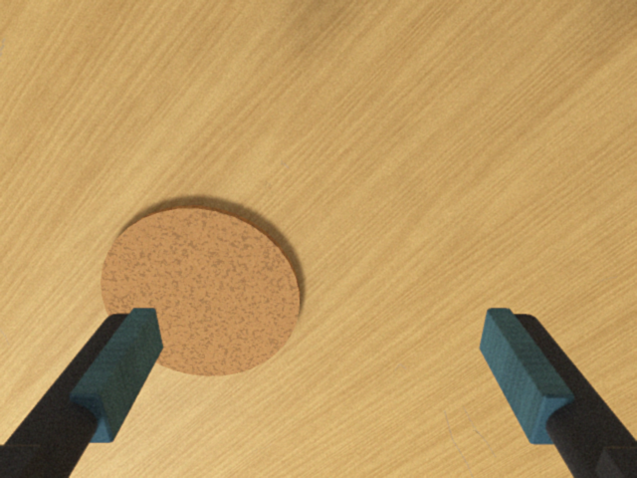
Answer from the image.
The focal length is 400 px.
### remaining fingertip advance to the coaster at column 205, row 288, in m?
around 0.069m

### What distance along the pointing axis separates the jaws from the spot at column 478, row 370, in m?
around 0.075m

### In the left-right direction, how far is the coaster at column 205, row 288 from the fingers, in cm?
left by 5.2cm

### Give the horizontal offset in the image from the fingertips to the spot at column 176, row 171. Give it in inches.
left by 2.3in

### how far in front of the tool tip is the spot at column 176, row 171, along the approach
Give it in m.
around 0.073m

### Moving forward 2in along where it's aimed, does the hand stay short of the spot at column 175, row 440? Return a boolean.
true

